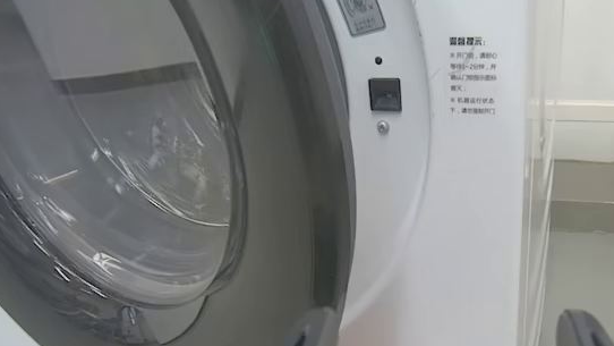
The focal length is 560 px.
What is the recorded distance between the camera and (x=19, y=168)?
1.897 ft

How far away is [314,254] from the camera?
30.7cm

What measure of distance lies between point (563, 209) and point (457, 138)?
36.75 inches

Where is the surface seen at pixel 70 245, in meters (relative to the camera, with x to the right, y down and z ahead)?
(-0.214, 0.070, 0.565)

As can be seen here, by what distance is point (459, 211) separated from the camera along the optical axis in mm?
393

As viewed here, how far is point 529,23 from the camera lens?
339 mm

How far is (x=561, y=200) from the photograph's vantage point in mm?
1176

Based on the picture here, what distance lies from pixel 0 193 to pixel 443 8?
0.435 meters

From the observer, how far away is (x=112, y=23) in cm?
48.9

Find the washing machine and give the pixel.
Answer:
(474, 280)

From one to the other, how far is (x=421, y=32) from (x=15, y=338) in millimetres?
588

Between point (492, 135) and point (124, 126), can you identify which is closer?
point (492, 135)

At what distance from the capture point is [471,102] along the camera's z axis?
36.4 centimetres

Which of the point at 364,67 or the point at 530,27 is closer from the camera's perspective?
the point at 530,27

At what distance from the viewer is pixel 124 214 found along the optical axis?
56.4cm

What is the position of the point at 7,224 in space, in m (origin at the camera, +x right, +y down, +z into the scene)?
(-0.269, 0.051, 0.572)

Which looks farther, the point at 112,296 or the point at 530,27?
the point at 112,296

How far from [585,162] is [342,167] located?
125.9 cm
